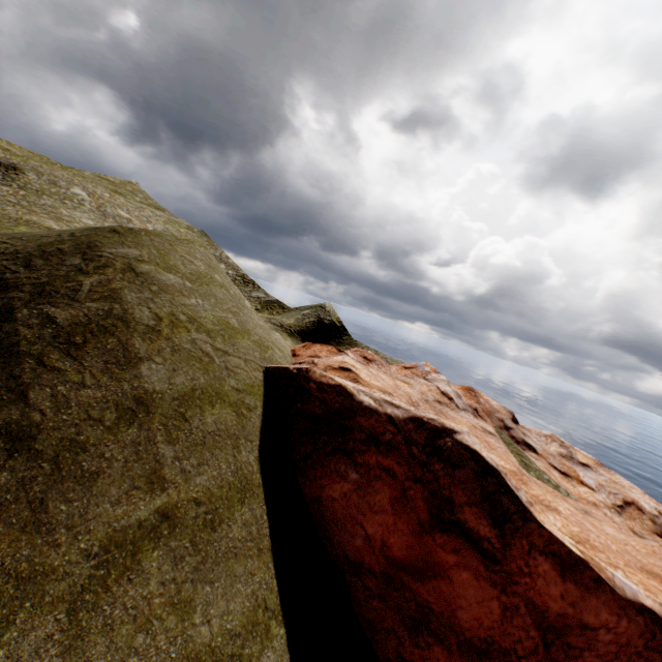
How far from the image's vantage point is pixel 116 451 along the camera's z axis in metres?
10.2

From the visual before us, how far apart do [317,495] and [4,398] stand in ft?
35.9

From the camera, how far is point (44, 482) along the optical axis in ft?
28.9

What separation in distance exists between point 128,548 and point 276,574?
4857mm

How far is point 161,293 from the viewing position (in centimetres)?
1479

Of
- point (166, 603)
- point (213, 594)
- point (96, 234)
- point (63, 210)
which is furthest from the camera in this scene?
point (63, 210)

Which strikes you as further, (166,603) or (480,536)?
(480,536)

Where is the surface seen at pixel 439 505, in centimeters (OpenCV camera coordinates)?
(432, 696, 1322)

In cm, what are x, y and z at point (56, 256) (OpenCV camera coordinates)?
(-1184, -323, 1427)

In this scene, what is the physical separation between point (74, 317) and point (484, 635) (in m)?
18.1

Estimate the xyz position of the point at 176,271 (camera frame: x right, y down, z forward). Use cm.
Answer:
(-780, -300, 1670)

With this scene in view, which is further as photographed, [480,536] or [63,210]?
[63,210]

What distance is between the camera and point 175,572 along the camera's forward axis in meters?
9.35

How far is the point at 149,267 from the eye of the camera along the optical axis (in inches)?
609

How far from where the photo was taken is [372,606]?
12297 millimetres

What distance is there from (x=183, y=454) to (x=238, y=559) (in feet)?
12.5

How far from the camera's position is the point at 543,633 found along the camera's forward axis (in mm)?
11000

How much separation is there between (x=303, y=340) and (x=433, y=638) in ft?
83.8

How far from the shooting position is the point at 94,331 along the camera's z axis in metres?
12.1

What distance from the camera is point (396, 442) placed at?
46.3ft

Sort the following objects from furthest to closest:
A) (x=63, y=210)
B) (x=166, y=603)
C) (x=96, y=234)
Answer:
(x=63, y=210) → (x=96, y=234) → (x=166, y=603)

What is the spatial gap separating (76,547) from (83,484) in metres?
1.54

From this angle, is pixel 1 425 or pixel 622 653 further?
pixel 622 653
